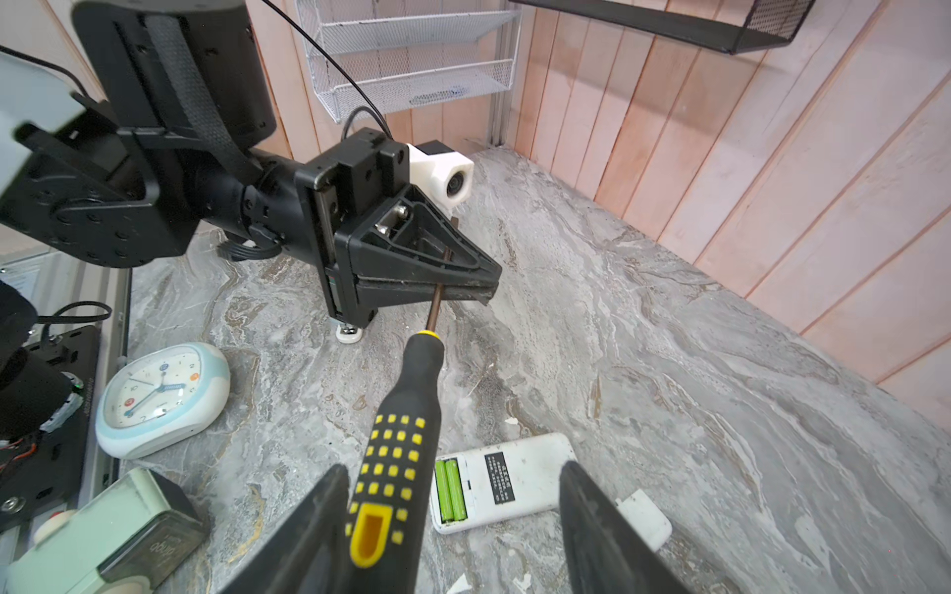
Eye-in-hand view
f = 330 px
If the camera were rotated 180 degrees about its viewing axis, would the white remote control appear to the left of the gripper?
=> Yes
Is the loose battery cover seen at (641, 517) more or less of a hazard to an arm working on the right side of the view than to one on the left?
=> More
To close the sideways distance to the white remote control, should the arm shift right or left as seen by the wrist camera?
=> Right
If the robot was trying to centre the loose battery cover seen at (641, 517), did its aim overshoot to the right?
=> No
